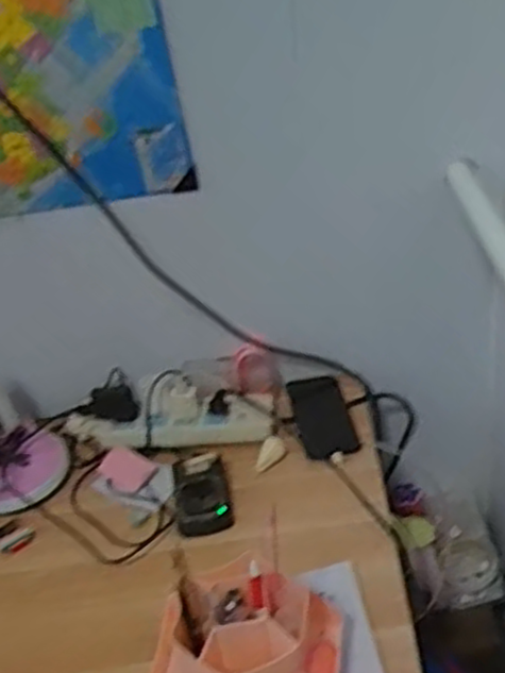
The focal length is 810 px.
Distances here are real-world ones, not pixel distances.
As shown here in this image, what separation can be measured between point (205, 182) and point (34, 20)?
255 mm

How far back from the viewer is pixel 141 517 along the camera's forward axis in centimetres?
102.6

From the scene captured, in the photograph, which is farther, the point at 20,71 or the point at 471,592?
the point at 471,592

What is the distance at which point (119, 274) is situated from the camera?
1244mm

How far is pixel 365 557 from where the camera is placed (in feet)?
2.99

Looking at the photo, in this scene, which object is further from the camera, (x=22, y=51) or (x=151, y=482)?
(x=151, y=482)

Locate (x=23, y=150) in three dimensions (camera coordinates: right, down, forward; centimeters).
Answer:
(-26.2, -21.2, 99.6)

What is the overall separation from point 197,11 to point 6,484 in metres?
0.61

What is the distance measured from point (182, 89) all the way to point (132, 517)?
51.6 centimetres

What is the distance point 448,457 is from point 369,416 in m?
0.27

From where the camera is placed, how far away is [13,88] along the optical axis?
974 mm

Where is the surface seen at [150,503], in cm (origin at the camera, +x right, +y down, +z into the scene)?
(-13.0, 21.4, 104.2)

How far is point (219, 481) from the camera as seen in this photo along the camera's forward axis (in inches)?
39.84

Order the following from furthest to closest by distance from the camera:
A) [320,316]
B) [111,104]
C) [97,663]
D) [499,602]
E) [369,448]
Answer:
1. [320,316]
2. [499,602]
3. [369,448]
4. [111,104]
5. [97,663]

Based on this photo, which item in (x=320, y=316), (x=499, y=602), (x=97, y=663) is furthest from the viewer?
(x=320, y=316)

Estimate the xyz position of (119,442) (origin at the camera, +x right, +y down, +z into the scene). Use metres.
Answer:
(-0.174, 0.141, 1.083)

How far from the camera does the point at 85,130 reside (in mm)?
968

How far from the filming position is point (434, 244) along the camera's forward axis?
1.19m

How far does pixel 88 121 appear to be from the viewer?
964 millimetres

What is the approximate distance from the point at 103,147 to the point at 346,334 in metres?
0.51

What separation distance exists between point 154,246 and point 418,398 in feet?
1.56

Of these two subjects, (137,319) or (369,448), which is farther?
(137,319)

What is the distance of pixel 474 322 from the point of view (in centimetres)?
122.5
